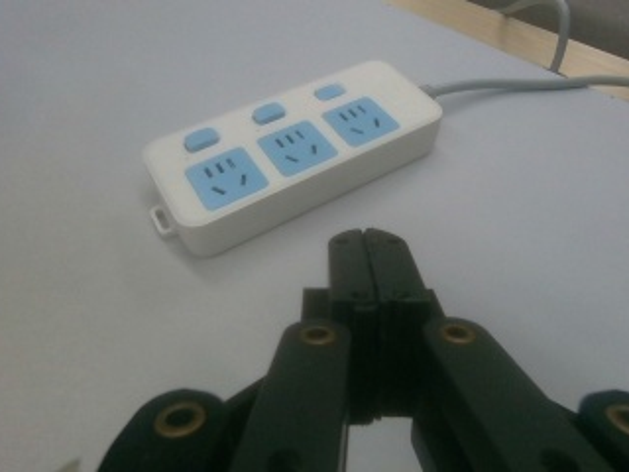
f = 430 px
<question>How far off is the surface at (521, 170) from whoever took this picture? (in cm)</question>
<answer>roughly 26.4 centimeters</answer>
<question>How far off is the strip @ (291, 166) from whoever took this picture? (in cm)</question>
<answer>roughly 22.6 centimeters</answer>
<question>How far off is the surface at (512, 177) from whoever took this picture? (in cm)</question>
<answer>roughly 26.0 centimeters</answer>
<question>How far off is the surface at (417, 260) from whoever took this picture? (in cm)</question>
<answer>roughly 22.6 centimeters</answer>
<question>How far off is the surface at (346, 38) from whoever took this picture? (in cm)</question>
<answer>roughly 35.6 centimeters</answer>
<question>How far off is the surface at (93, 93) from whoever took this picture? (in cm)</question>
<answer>roughly 31.2 centimeters</answer>
